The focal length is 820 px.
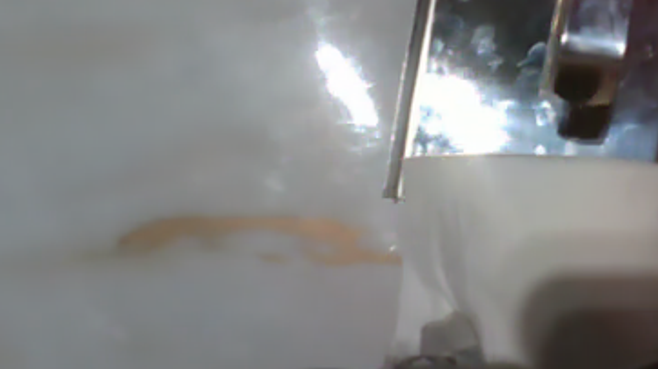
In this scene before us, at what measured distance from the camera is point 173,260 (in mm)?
324

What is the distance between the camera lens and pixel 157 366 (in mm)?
324

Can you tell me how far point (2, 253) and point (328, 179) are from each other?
127 millimetres

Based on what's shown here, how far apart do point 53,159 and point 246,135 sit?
0.074m

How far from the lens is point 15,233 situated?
1.085ft

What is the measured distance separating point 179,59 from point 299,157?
6.0cm

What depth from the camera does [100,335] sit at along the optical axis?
1.071 ft

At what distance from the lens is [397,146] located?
0.314 m

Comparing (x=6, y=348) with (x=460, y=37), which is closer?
(x=460, y=37)

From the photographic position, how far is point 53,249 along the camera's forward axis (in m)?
0.329

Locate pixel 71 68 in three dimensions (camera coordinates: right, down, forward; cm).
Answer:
(-9.8, -4.5, 32.9)

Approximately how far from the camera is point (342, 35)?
0.317 m

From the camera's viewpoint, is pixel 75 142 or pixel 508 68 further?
pixel 75 142

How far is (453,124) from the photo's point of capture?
1.011 feet

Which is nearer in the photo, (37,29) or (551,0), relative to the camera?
(551,0)

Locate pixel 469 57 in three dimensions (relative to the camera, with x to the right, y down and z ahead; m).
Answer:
(0.053, -0.048, 0.308)

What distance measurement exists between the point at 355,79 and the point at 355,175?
37mm
